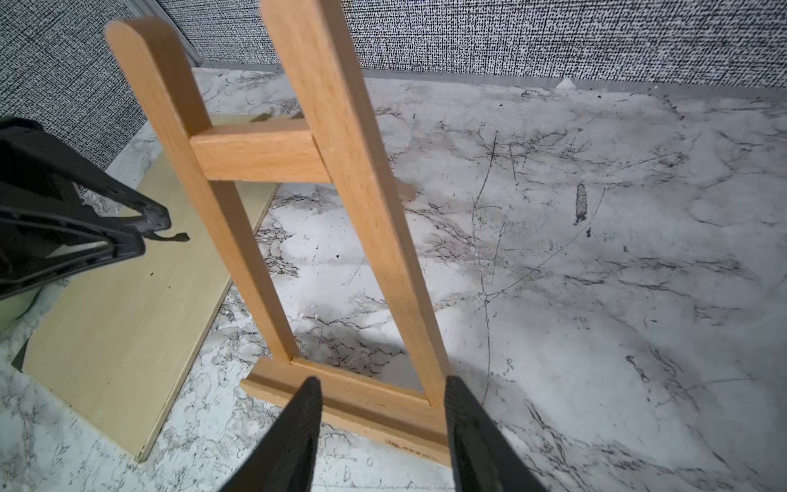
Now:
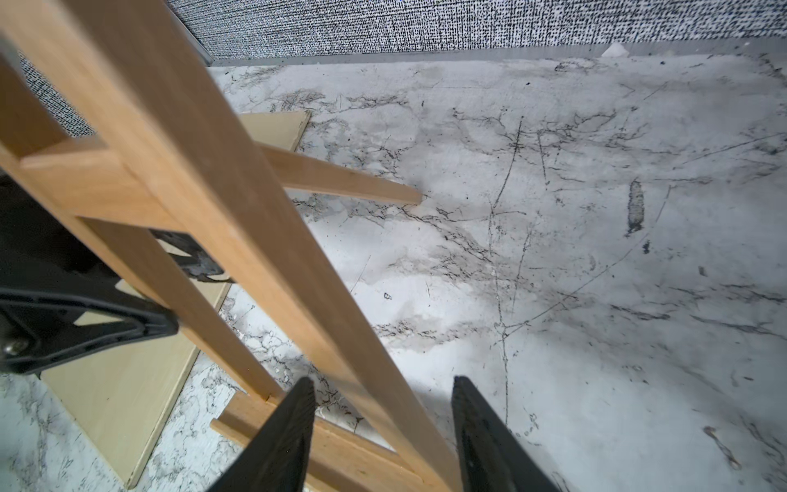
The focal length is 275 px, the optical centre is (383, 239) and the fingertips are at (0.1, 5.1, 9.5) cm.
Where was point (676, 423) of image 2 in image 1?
[609, 355]
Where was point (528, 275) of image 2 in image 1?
[503, 255]
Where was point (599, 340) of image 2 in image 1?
[556, 301]
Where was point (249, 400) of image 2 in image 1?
[273, 362]
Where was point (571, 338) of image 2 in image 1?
[536, 300]
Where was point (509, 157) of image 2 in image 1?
[487, 163]
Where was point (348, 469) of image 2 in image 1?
[368, 404]
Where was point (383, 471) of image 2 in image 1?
[397, 402]
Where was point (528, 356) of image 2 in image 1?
[505, 316]
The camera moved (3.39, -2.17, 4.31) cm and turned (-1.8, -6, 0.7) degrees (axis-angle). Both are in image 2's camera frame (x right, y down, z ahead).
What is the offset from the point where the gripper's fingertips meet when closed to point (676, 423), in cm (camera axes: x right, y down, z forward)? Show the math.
Same point in image 1: (609, 355)
Lens distortion: small
Without the rotation = (609, 355) rotated by (1.8, 6, -0.7) degrees = (660, 353)
Parallax in y = 353 - 423 = -70 px
Pixels from centre = 353 - 239 = 114 px
Depth = (focal length * move down - pixels from centre * move ahead) / parallax = (275 * (-2.17) - 114 * 4.31) / (-70) = (-596.75 - 491.34) / (-70) = -1088.09 / (-70) = 15.5 cm
Right of the camera ≈ 16.5 cm
Down from the camera ≈ 9.7 cm
From the fingertips = (right, down, depth) - fingertips = (16.5, 9.7, 15.5) - (0.1, 5.1, 9.5) = (16.4, 4.6, 6.0) cm
Would the fingertips close on that exact spot? no
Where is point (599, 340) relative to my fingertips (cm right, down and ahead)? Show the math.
Same point in image 1: (556, 301)
Lens distortion: small
Without the rotation = (556, 301) rotated by (1.8, 6, -0.7) degrees = (599, 294)
Parallax in y = 294 - 340 = -46 px
Pixels from centre = 294 - 239 = 55 px
Depth = (focal length * move down - pixels from centre * move ahead) / parallax = (275 * (-2.17) - 55 * 4.31) / (-46) = (-596.75 - 237.05) / (-46) = -833.8 / (-46) = 18.1 cm
Right of the camera ≈ 14.2 cm
Down from the camera ≈ 6.2 cm
From the fingertips = (right, down, depth) - fingertips = (14.2, 6.2, 18.1) - (0.1, 5.1, 9.5) = (14.1, 1.1, 8.6) cm
Would the fingertips close on that exact spot? no
